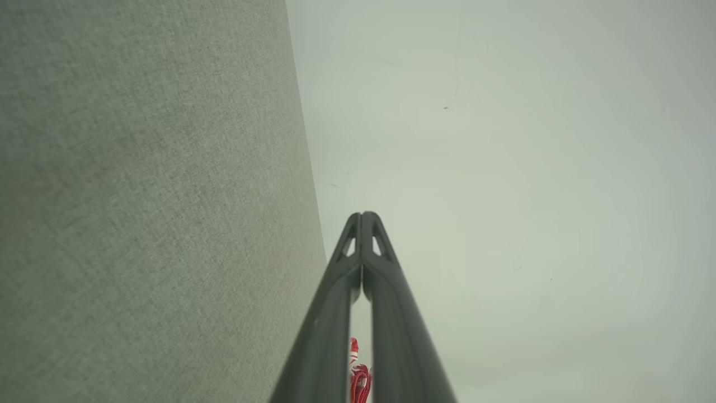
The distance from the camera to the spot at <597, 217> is 49.1 cm.
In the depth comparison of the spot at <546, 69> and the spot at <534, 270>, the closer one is the spot at <546, 69>.
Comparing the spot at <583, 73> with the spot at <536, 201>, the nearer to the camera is the spot at <583, 73>.
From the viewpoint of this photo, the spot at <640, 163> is 45.7 cm away.
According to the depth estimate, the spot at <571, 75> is 40.6 cm from the camera.
